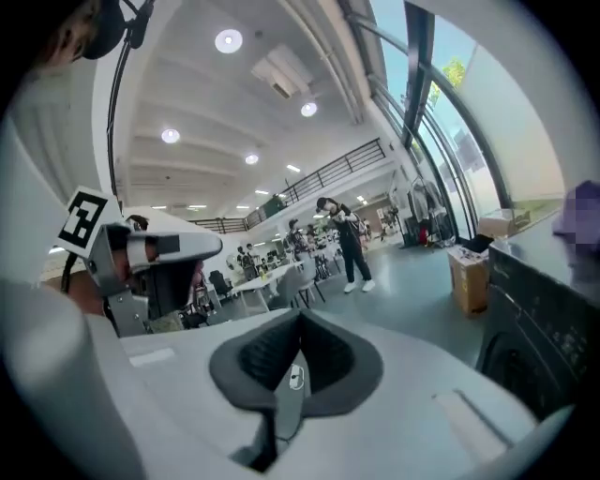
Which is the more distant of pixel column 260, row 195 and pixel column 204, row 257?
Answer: pixel column 260, row 195
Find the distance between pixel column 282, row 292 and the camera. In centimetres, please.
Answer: 156
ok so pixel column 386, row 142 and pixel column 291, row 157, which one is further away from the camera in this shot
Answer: pixel column 291, row 157
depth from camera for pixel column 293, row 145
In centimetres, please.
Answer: 510
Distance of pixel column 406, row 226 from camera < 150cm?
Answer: no
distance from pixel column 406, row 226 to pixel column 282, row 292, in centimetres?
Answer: 417
